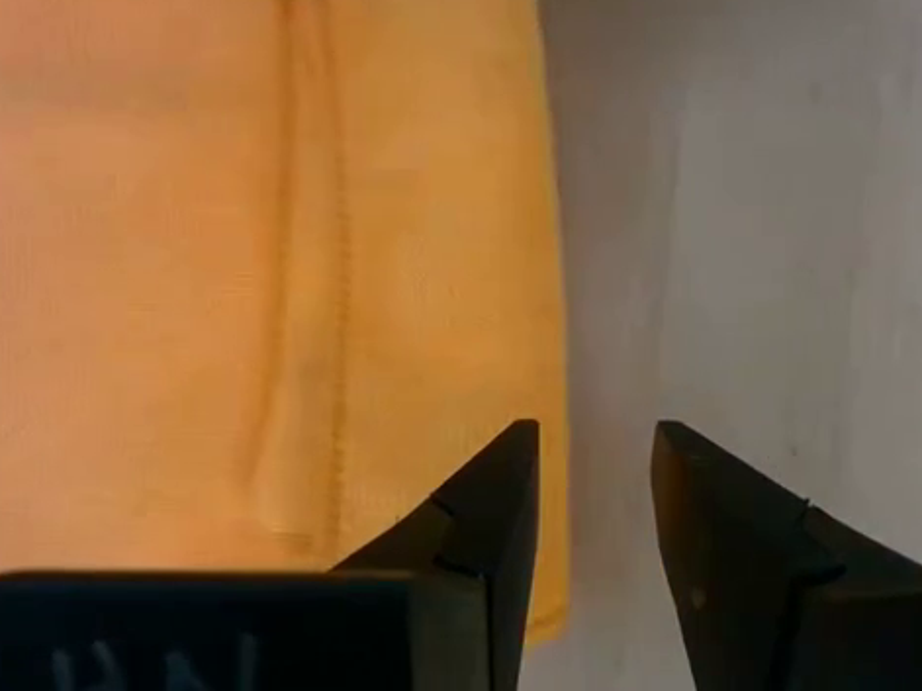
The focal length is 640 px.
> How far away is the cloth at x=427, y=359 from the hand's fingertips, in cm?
6.4
